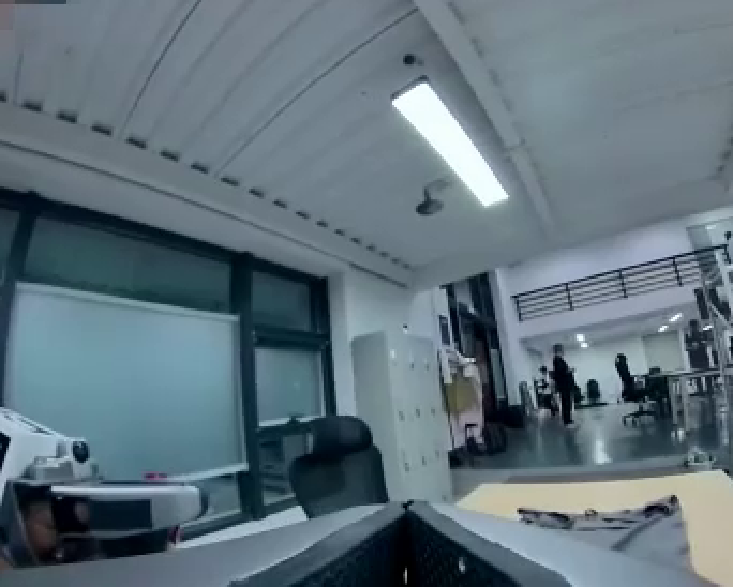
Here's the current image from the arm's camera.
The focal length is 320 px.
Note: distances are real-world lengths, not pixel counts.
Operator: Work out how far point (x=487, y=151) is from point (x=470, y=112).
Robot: 0.40 metres or so.
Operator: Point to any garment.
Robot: (x=618, y=521)
